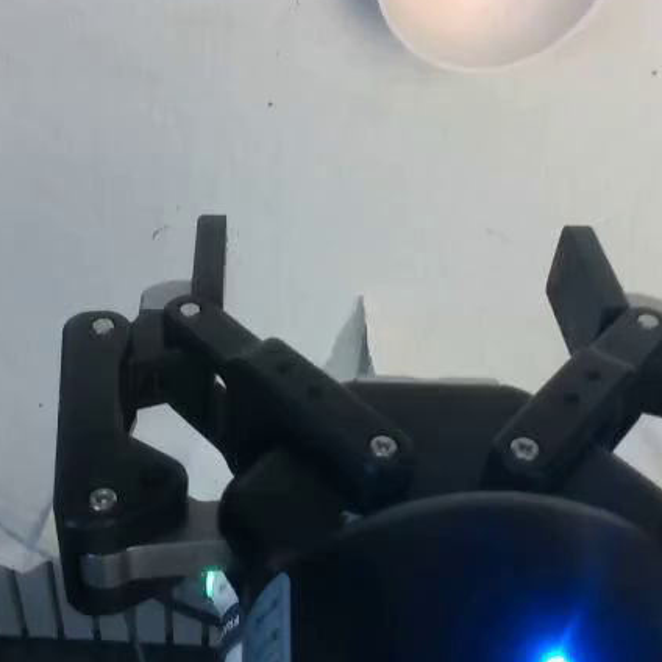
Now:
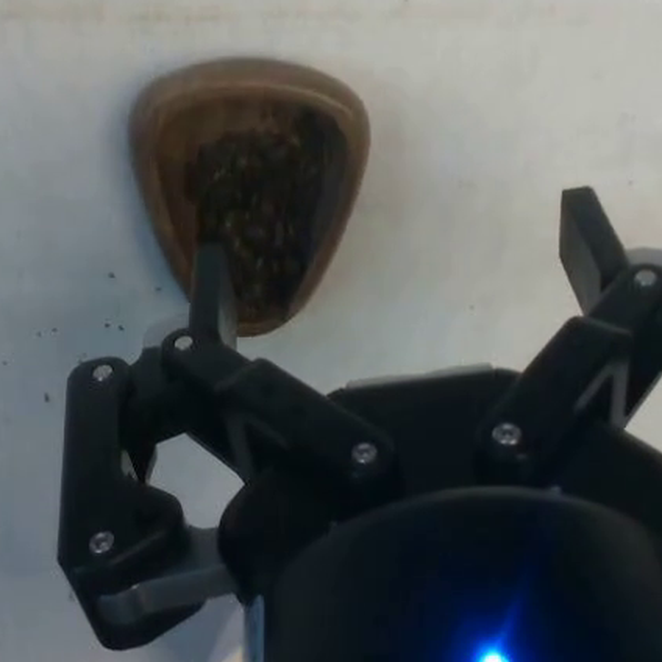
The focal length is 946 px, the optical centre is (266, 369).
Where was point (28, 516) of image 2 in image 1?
out of view
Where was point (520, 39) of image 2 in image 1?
out of view
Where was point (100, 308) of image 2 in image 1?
out of view
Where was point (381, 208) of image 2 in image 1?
out of view
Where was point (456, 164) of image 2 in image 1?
out of view
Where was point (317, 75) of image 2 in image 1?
out of view
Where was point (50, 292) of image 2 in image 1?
out of view
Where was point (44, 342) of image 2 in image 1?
out of view
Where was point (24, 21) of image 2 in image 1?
out of view
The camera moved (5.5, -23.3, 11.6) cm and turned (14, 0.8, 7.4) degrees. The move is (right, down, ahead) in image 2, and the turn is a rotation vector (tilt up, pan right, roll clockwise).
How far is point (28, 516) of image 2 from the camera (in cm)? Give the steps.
In image 1: out of view, so can't triangulate
Depth ≈ 39.8 cm
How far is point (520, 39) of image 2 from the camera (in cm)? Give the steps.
In image 1: out of view, so can't triangulate
Depth ≈ 30.7 cm
